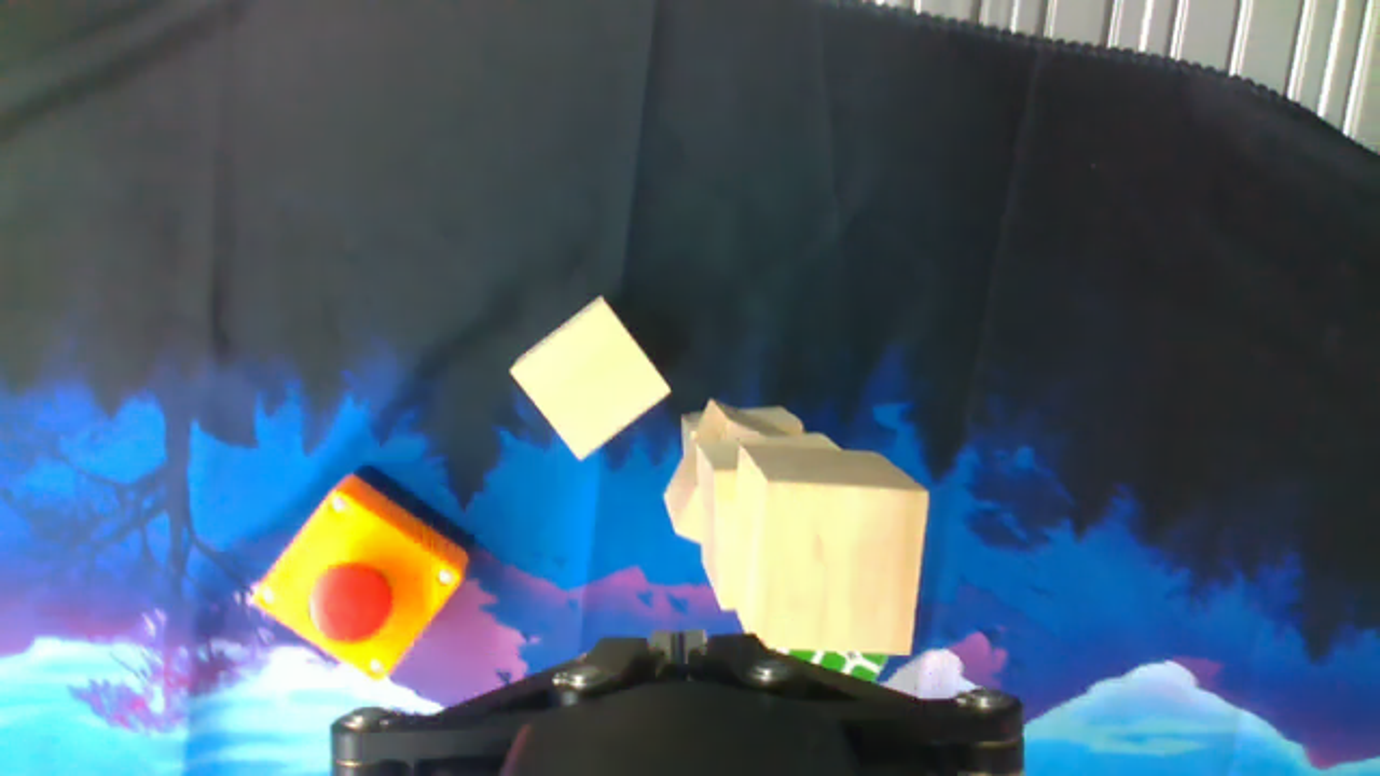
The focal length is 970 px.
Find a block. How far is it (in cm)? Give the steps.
Location: (587, 376)
Edges: (554, 333), (624, 426)
Size in pixels = sqrt((624 - 554)^2 + (426 - 333)^2) = 116 px
Actual size: about 5.9 cm
Depth = focal length * actual size / size in pixels = 970 * 5.9 / 116 = 49.3 cm
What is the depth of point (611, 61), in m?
0.537
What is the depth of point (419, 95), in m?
0.528
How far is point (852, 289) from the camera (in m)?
0.570
